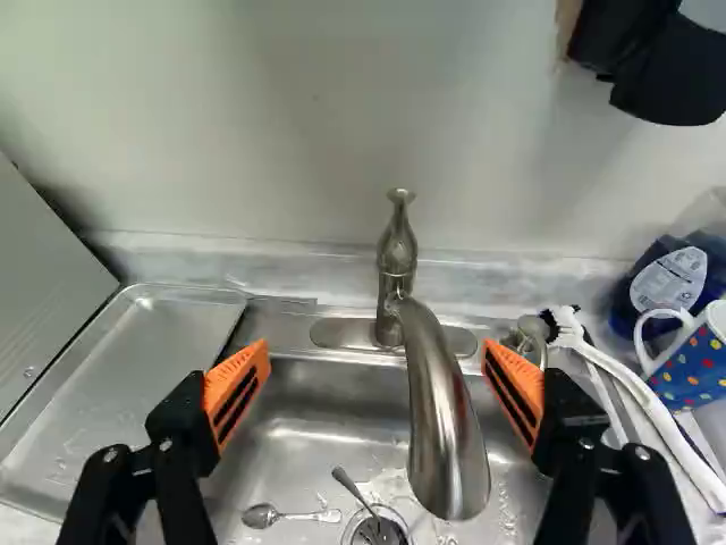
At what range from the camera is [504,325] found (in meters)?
0.443

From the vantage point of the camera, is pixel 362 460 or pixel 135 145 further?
pixel 362 460

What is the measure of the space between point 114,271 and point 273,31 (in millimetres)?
504

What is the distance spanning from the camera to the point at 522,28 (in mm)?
239

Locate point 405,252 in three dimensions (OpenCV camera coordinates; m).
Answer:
(0.035, -0.034, 0.291)

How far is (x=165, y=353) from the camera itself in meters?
0.411

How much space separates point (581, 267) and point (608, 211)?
0.087 metres

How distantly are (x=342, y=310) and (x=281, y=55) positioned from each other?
1.123ft

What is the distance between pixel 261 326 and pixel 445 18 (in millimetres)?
450

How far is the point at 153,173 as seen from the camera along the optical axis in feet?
1.252

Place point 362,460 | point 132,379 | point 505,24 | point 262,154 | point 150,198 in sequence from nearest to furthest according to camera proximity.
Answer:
point 505,24, point 262,154, point 132,379, point 150,198, point 362,460

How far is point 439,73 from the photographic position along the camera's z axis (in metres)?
0.271

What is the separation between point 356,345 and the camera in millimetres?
414

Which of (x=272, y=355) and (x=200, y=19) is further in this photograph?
(x=272, y=355)

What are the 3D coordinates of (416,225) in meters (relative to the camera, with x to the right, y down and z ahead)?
(0.066, -0.087, 0.405)

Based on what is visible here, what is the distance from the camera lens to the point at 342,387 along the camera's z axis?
0.447 meters

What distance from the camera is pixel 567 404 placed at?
110mm

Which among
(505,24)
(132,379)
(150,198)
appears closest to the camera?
(505,24)

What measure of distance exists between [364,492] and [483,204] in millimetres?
504

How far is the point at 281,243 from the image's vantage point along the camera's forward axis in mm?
447

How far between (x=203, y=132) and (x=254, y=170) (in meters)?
0.070

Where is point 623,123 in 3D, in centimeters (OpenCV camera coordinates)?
(27.0, -17.3, 28.3)
